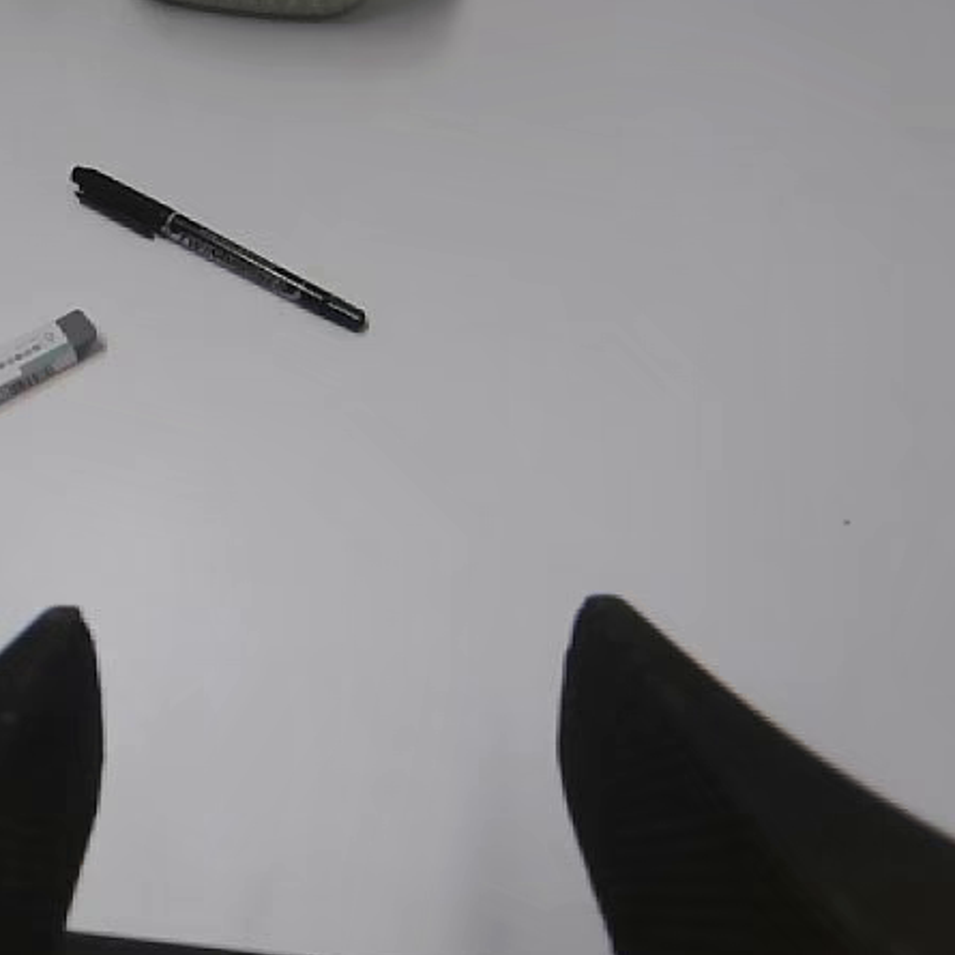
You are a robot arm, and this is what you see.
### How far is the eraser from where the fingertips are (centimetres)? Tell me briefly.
The gap is 29.7cm.

